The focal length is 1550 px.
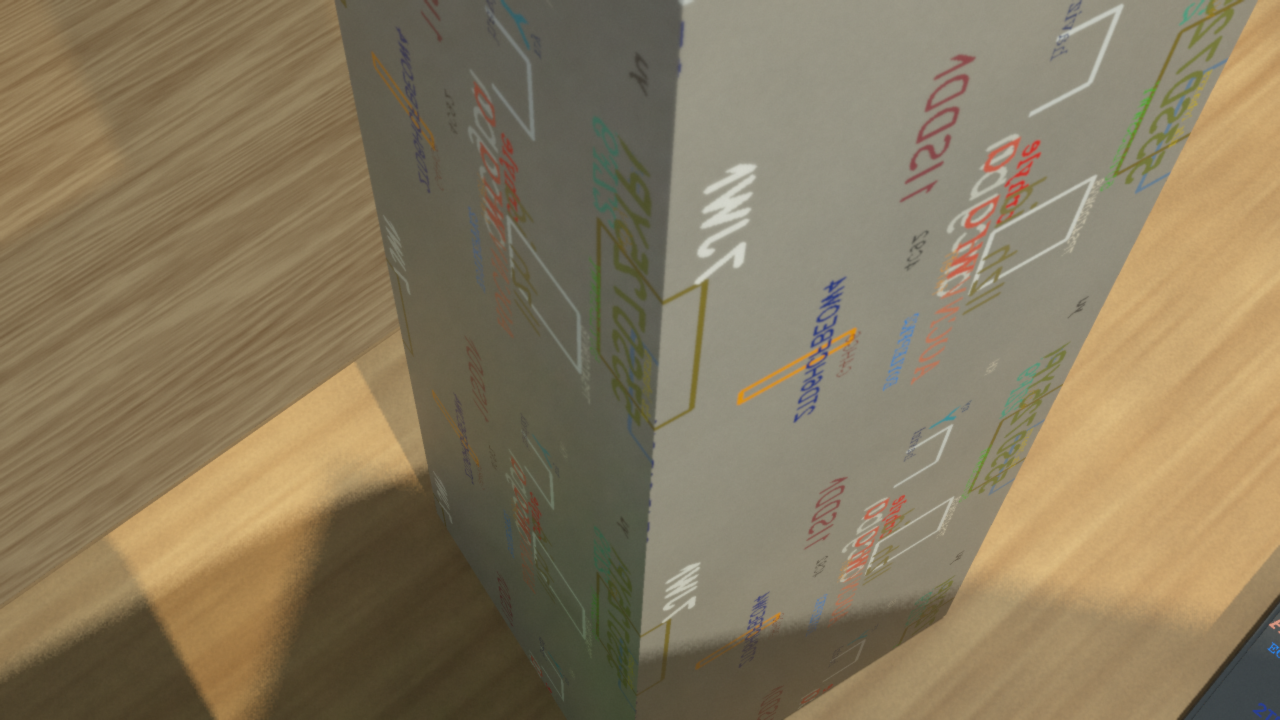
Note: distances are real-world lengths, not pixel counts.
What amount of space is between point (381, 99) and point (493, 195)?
0.03 m

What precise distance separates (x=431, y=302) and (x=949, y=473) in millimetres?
83

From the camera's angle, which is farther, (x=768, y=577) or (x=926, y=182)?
(x=768, y=577)

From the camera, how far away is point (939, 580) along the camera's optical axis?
288mm

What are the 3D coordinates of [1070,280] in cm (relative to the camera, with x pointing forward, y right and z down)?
(20.1, 5.6, -1.0)

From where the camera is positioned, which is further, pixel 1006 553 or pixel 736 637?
pixel 1006 553

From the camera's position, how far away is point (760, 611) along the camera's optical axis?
0.775 ft

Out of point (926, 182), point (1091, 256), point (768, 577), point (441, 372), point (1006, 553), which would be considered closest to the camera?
point (926, 182)

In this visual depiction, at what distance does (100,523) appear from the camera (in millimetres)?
983

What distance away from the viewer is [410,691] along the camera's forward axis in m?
0.30

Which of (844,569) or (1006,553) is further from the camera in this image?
(1006,553)

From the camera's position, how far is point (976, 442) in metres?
0.23

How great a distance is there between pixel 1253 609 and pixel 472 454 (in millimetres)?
169

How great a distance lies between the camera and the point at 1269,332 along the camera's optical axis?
1.158 ft

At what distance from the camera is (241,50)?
1194mm

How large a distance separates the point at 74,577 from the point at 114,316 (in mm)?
793

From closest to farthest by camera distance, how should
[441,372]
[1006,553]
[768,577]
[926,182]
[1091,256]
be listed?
[926,182] → [1091,256] → [768,577] → [441,372] → [1006,553]

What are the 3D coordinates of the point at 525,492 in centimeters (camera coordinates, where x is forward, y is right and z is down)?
(23.5, -1.7, 2.0)

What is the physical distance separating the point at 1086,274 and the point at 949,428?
31 millimetres

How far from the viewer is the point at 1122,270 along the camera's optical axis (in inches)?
14.21

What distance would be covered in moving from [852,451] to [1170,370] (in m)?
0.17

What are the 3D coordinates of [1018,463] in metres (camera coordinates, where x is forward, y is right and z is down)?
(0.256, 0.063, 0.017)

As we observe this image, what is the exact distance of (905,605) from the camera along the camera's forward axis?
28.8 cm
